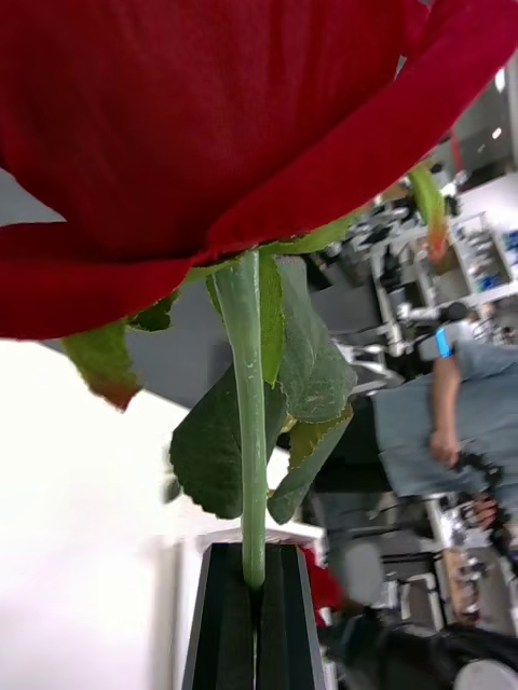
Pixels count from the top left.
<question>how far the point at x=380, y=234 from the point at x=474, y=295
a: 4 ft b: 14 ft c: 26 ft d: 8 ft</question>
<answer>d</answer>
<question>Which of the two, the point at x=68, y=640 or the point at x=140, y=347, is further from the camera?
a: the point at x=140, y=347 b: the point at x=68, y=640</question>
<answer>a</answer>
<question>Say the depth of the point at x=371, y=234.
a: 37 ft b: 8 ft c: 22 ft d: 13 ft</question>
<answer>d</answer>
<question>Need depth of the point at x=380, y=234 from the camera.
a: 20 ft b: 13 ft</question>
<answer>b</answer>
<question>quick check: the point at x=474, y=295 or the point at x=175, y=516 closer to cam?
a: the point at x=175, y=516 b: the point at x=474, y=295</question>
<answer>a</answer>
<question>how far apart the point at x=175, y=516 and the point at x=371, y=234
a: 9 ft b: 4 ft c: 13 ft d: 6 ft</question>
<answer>c</answer>
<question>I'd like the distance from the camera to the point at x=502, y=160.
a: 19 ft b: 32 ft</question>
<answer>a</answer>
